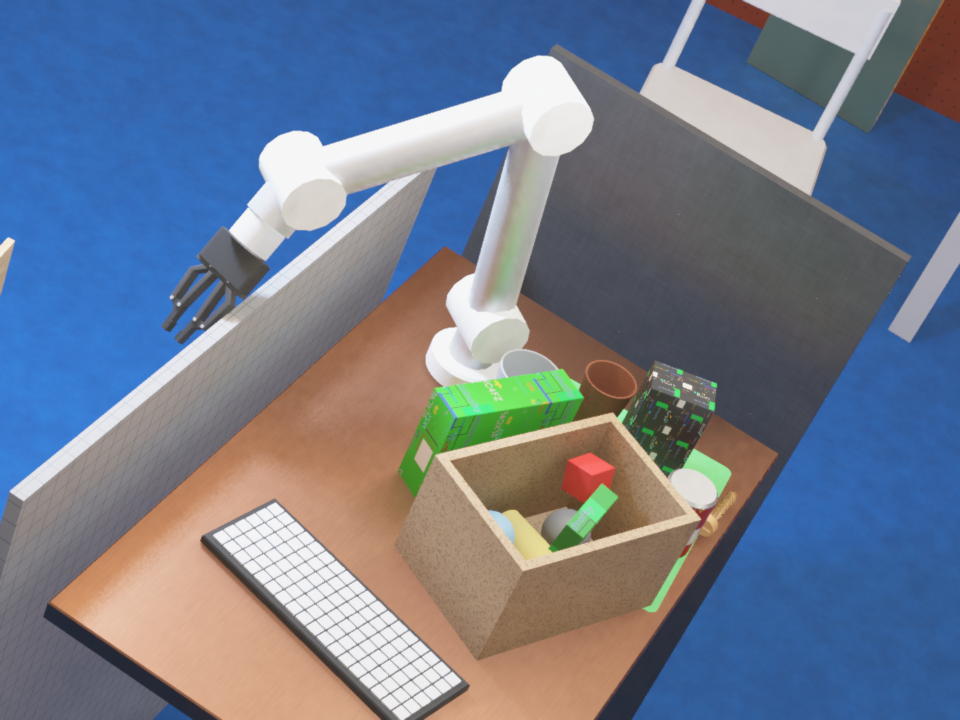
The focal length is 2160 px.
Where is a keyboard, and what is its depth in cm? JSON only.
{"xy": [335, 614], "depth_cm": 264.9}
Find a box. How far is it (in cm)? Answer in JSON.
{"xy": [584, 519], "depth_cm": 274.4}
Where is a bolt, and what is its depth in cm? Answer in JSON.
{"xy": [717, 514], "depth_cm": 303.1}
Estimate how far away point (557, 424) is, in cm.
291.2
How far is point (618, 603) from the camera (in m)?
2.814
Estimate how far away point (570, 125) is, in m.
2.761
